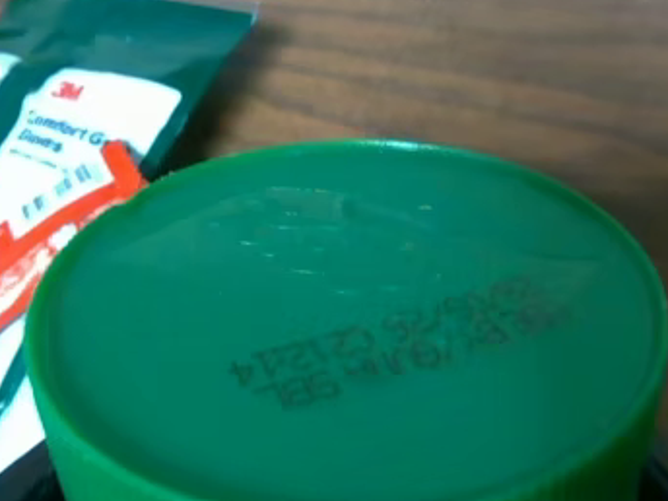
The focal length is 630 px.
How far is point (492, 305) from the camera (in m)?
0.068
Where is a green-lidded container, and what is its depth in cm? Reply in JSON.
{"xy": [350, 336], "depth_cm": 6.5}
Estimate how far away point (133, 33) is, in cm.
23.5
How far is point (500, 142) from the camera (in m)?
0.210
